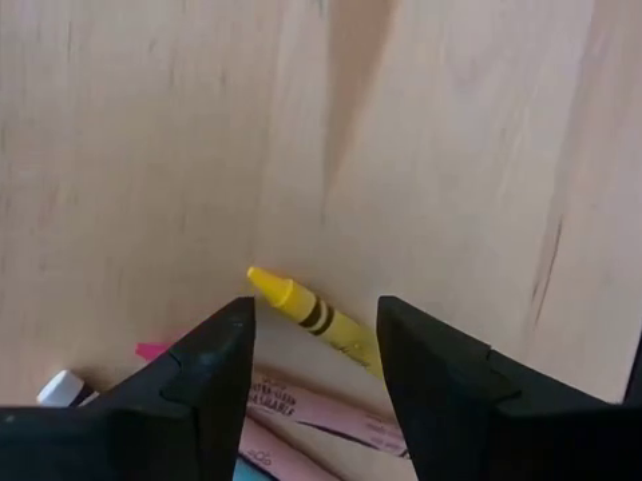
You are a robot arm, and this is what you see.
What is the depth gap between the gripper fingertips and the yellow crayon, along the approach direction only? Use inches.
0.3

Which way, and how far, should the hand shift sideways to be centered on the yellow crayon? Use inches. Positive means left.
-0.4

